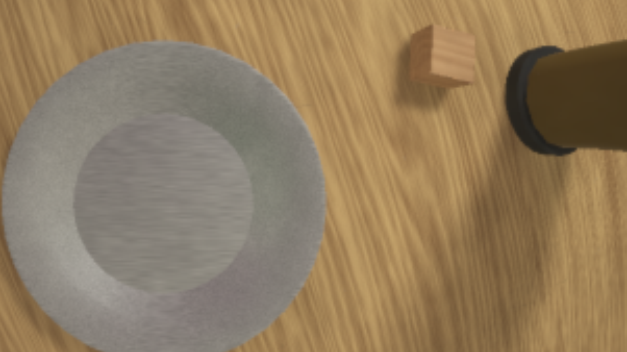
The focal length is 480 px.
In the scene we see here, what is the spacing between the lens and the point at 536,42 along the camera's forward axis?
0.376 meters

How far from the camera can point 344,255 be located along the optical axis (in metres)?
0.339

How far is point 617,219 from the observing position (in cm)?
41.1

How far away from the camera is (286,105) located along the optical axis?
30.2 centimetres

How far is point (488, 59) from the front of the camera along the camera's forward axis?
363 mm

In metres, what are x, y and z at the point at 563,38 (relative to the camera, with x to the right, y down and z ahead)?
(0.227, -0.127, 0.384)

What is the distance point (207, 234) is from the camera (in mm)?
310

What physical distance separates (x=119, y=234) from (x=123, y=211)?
16 mm

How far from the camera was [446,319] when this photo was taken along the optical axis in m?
0.364

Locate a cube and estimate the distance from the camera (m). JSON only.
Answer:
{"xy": [442, 57], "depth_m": 0.314}

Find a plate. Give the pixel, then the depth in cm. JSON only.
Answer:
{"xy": [163, 203], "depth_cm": 30.2}

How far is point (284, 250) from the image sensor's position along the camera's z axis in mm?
313

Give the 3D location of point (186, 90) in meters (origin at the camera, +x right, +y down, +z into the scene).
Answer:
(-0.080, -0.056, 0.297)
